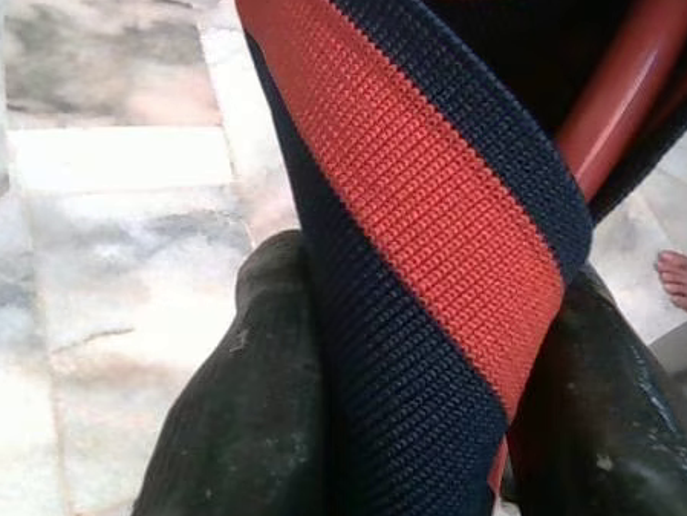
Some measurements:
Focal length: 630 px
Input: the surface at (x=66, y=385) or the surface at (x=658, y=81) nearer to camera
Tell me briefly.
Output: That would be the surface at (x=658, y=81).
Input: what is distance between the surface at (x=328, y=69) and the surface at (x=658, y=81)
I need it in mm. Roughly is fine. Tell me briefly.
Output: About 38 millimetres.
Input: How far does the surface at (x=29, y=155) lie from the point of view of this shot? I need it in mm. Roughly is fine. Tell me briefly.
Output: The camera is 904 millimetres from the surface at (x=29, y=155).
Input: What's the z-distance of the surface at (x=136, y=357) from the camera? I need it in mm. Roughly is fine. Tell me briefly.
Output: Approximately 776 millimetres.
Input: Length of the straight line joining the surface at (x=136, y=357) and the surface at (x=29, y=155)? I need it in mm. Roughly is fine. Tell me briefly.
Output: The distance is about 359 millimetres.
